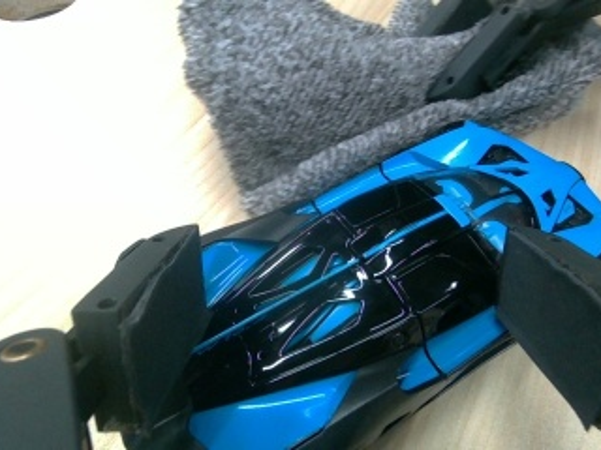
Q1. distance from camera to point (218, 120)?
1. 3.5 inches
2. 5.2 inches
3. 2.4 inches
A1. 2

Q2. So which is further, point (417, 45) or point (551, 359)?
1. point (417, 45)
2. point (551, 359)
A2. 1

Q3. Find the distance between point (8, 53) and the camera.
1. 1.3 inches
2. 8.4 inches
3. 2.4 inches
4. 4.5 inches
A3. 2

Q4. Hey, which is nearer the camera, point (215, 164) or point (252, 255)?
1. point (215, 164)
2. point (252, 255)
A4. 2

